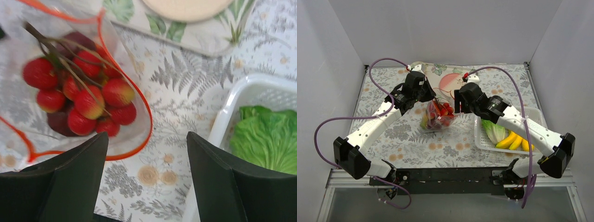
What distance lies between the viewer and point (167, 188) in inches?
14.18

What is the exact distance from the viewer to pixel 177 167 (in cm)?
35.6

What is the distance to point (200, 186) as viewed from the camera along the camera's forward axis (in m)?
0.110

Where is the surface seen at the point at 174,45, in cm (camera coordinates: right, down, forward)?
(4.9, -13.2, 35.2)

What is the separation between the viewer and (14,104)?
0.406 m

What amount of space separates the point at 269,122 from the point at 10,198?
278mm

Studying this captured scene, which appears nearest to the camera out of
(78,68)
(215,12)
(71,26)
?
(78,68)

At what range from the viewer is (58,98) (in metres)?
0.244

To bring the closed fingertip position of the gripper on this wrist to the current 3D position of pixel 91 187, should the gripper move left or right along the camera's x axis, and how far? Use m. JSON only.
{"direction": "left", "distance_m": 0.033}

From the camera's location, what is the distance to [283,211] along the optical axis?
47mm

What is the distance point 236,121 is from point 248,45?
0.146m

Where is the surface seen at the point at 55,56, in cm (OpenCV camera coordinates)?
(-10.6, -6.4, 20.6)

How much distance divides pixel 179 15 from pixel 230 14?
9.3 cm

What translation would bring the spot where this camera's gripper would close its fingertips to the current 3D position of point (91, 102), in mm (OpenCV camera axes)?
(-67, -32, 67)

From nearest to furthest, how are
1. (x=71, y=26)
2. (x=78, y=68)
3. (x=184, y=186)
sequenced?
(x=78, y=68), (x=184, y=186), (x=71, y=26)

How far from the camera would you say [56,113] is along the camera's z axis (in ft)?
0.859

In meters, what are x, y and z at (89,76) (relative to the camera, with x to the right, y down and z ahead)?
(-0.078, -0.048, 0.240)

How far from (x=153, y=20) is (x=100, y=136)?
0.979ft

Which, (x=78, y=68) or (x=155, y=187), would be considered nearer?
(x=78, y=68)

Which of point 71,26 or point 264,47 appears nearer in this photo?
point 264,47

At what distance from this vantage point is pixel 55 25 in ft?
1.269

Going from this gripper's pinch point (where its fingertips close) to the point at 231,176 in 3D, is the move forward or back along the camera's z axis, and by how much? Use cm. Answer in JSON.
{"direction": "back", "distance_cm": 8.0}

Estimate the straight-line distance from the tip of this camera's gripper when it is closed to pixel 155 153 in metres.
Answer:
0.222

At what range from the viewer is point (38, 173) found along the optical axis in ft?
0.209

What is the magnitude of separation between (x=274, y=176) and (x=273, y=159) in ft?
0.736

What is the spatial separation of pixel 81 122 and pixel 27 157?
0.861 feet

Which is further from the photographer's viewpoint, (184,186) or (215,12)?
(184,186)
